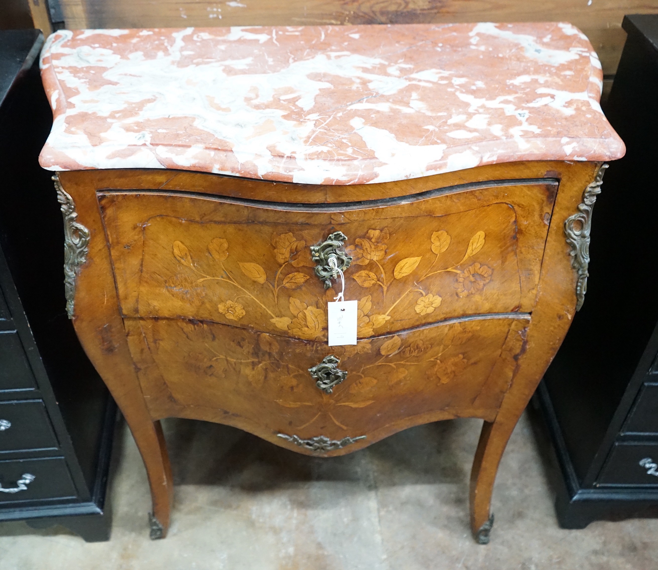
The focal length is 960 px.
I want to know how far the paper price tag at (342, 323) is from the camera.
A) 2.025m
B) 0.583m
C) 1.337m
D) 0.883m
C
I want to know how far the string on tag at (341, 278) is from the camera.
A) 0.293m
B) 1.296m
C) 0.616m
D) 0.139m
B
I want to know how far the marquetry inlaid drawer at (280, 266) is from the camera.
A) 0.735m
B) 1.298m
B
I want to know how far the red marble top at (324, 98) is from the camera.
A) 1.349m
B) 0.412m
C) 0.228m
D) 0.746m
A
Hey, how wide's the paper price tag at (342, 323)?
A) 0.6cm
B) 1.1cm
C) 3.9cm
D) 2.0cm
C
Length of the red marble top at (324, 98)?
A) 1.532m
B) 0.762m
B
